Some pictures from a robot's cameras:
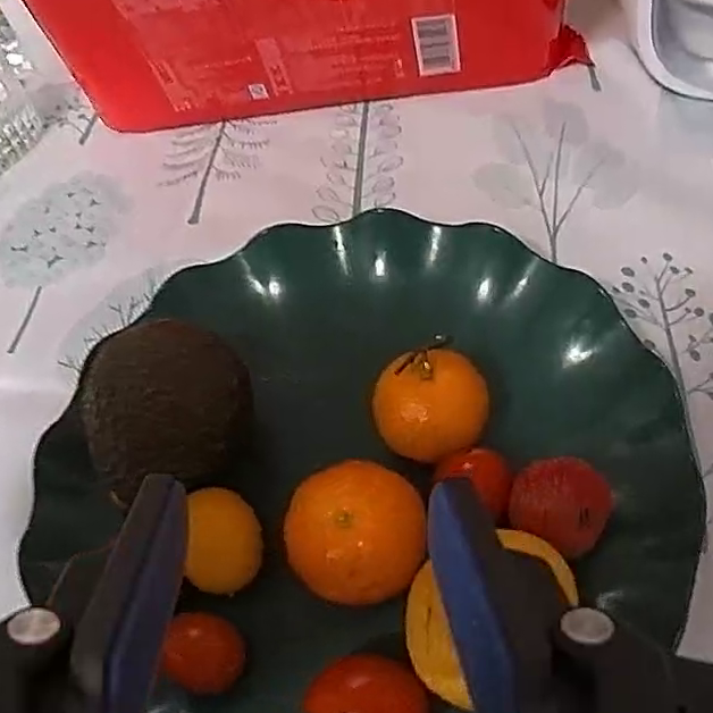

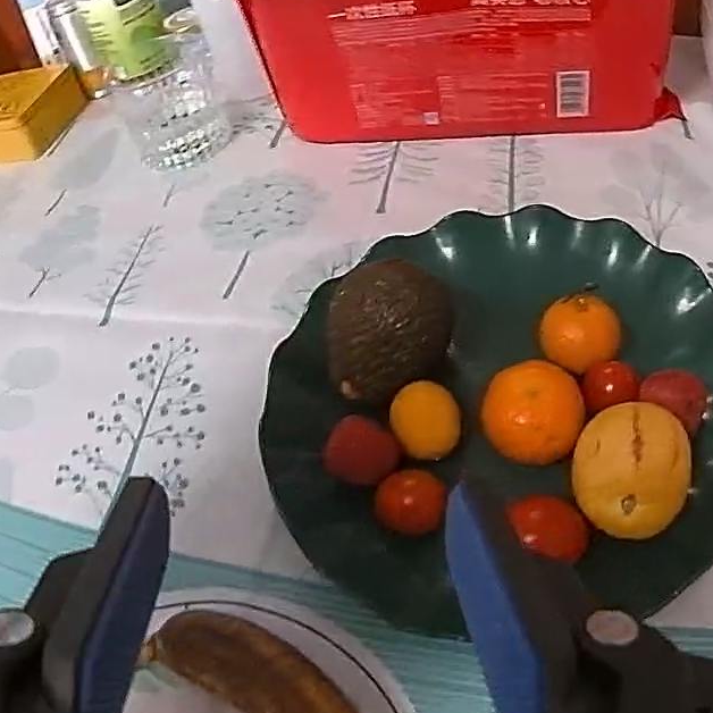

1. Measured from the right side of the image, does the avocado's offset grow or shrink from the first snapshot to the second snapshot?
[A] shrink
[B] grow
A
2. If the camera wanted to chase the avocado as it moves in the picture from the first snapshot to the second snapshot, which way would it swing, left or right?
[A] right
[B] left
A
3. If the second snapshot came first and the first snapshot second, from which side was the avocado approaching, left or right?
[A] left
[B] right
B
